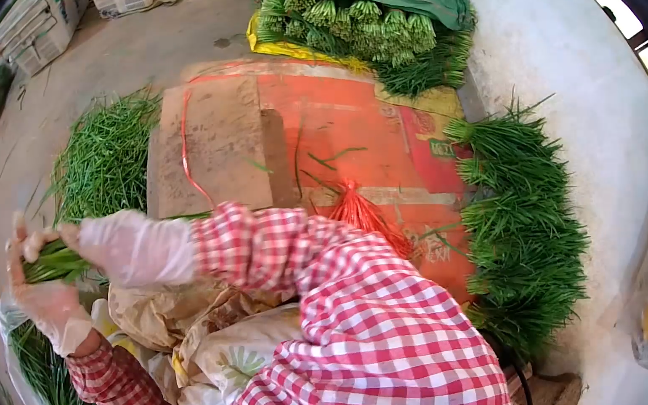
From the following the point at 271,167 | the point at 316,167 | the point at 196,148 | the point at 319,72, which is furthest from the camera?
the point at 319,72

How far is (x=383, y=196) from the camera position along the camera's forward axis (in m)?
0.920

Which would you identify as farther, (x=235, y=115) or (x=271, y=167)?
(x=271, y=167)

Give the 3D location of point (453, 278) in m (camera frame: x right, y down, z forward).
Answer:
(0.527, 0.310, 0.928)

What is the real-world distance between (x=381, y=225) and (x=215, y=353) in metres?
0.719

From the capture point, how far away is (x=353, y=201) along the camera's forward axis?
2.729 ft

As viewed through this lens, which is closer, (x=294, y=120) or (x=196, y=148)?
(x=196, y=148)

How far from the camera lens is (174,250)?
0.197m

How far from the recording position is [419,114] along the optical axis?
1.067 meters

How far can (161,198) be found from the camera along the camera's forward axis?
1.622 feet

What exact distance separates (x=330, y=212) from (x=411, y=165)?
1.289 feet

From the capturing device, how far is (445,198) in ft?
3.263

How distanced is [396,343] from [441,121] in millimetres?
1197

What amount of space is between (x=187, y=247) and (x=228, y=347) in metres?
0.104

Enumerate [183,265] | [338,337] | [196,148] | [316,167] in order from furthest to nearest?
[316,167]
[196,148]
[183,265]
[338,337]

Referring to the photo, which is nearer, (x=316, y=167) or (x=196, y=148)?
(x=196, y=148)

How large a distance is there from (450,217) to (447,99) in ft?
2.089

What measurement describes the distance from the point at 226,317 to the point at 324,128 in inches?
29.15

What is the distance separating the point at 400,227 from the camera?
908mm

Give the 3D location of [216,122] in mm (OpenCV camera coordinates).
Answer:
(-260, -191, 563)

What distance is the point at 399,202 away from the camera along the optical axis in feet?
3.063

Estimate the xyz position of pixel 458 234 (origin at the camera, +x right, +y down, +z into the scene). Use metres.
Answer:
(0.571, 0.133, 0.988)

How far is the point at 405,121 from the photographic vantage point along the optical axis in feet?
3.390
